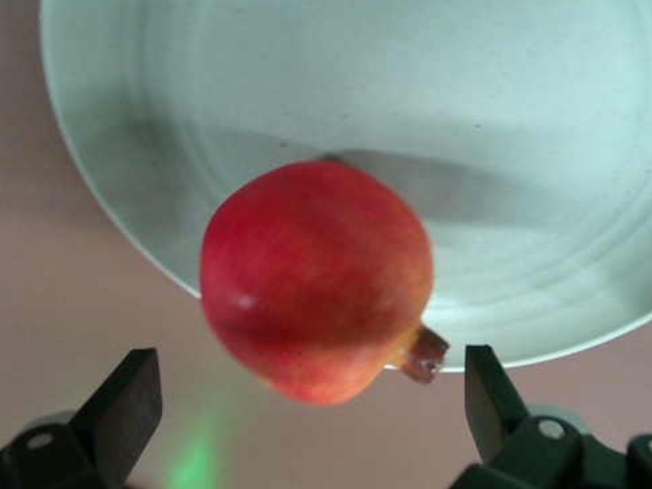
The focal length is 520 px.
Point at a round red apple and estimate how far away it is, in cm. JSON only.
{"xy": [317, 280], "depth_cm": 16.5}
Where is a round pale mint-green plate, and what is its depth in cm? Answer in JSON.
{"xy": [587, 114], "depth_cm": 16.3}
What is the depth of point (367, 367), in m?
0.177
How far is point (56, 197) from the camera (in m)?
0.244
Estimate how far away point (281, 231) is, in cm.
16.8
